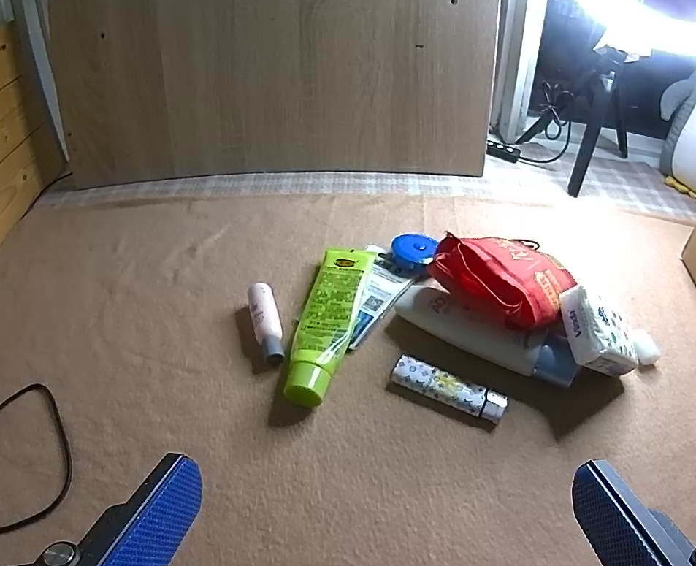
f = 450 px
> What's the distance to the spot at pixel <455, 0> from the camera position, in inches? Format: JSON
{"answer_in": 15.8}
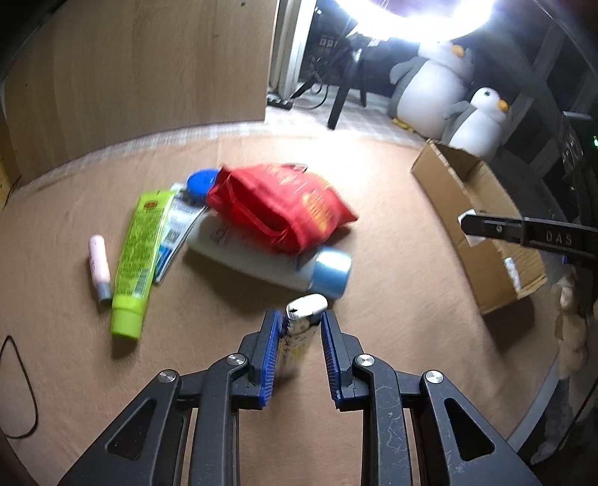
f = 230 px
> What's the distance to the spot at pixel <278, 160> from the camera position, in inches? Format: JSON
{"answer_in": 11.0}
